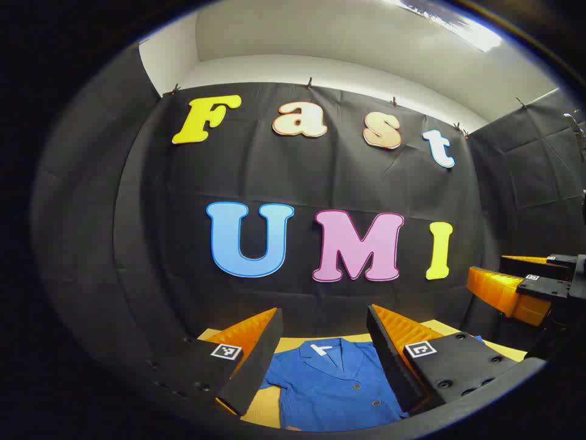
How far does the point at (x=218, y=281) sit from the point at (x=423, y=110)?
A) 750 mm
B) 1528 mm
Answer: B) 1528 mm
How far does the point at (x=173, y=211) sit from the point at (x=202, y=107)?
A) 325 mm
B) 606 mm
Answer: B) 606 mm
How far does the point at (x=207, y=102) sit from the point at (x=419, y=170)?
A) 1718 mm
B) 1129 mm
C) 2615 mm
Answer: B) 1129 mm
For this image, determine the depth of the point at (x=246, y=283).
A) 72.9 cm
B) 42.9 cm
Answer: A) 72.9 cm
